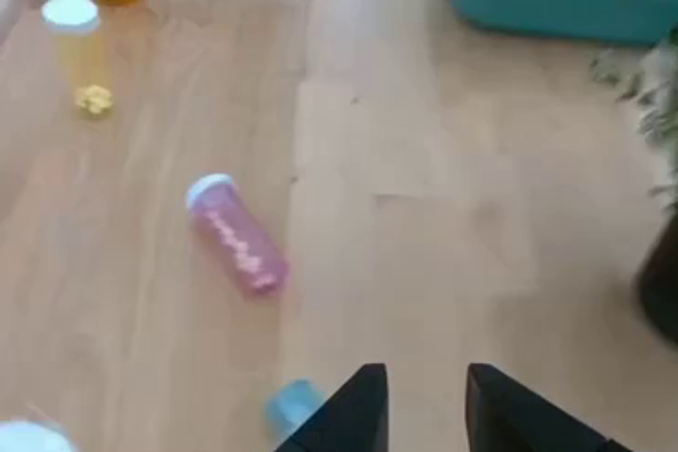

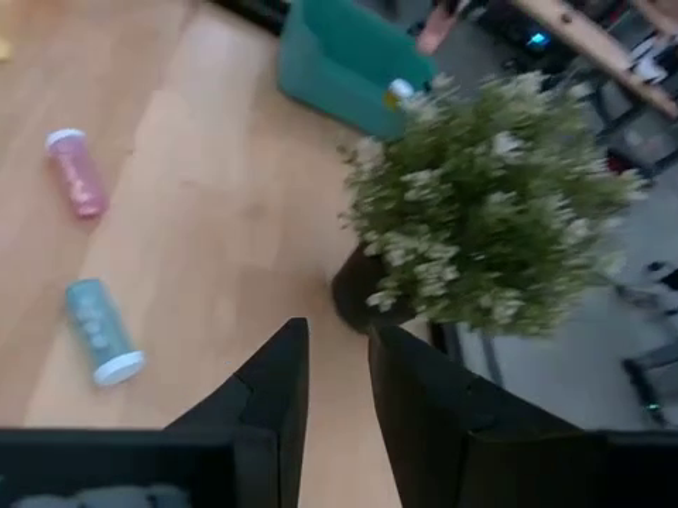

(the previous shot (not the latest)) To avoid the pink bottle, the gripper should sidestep right.
